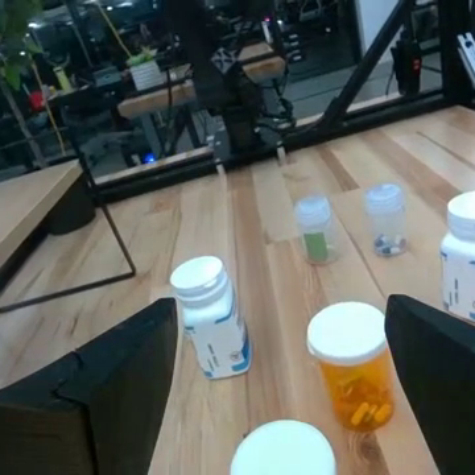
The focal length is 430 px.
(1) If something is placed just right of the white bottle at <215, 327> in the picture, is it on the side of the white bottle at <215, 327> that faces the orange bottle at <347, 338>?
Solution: yes
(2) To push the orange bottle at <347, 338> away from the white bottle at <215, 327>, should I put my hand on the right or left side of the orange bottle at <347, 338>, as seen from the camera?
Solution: left
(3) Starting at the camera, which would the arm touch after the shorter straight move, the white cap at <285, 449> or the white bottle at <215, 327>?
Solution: the white cap
